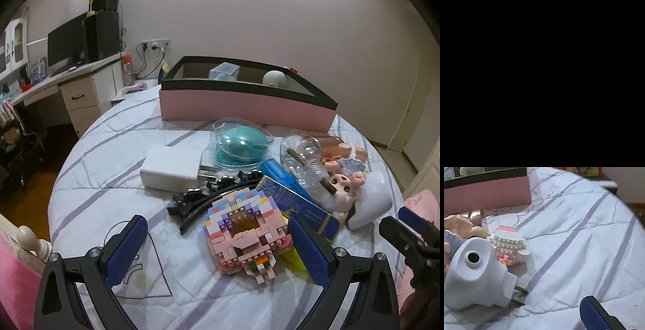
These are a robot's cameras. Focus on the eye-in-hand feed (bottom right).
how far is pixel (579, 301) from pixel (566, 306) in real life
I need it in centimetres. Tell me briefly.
About 1.1 centimetres apart.
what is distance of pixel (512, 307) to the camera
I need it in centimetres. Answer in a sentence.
It's about 13.1 centimetres away.
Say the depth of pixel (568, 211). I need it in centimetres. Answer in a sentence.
That's 23.6 centimetres.
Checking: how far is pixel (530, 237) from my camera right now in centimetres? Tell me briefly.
About 19.6 centimetres from the camera.
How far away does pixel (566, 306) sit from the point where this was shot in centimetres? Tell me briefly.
Estimated at 13.1 centimetres.
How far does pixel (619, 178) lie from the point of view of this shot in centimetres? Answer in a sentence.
It's 141.9 centimetres away.
